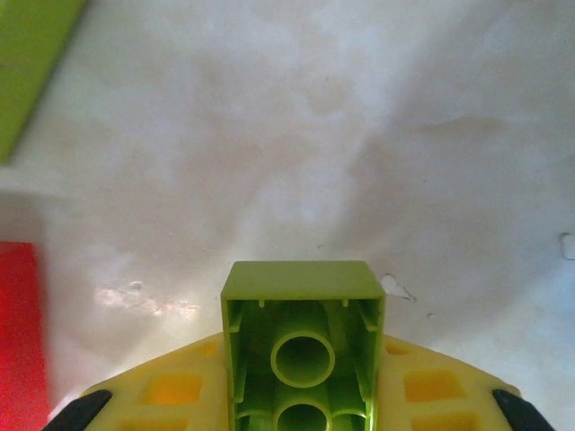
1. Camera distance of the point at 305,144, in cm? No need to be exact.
9 cm
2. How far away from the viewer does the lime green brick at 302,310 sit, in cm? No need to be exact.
7 cm
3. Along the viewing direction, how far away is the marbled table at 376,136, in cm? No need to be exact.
9 cm
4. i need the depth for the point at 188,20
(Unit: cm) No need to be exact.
9 cm
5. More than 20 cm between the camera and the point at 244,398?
no
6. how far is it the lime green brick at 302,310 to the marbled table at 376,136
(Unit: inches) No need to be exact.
2 in
